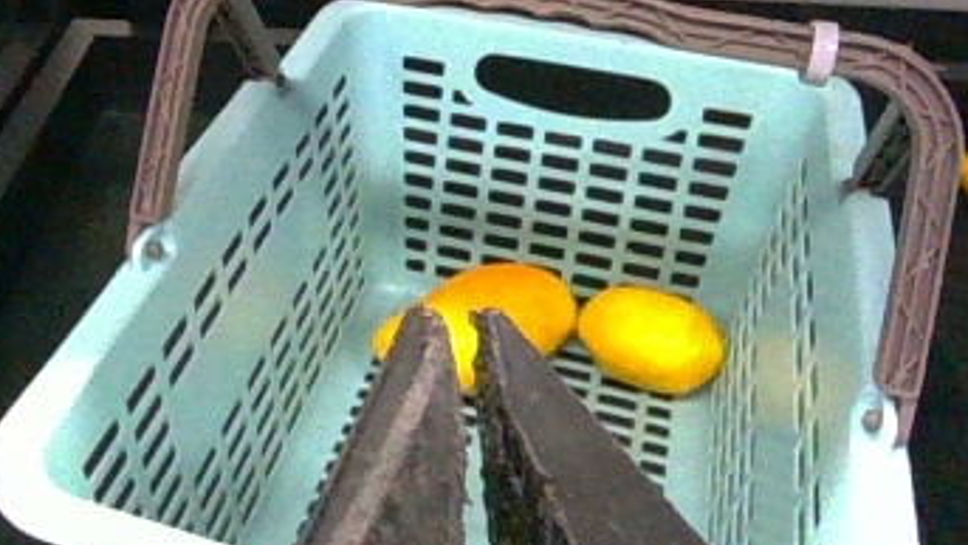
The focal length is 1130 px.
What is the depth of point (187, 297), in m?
0.474
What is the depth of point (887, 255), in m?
0.439
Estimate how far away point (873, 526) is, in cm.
34.7
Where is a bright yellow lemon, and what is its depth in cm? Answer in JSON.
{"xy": [656, 337], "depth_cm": 61.9}
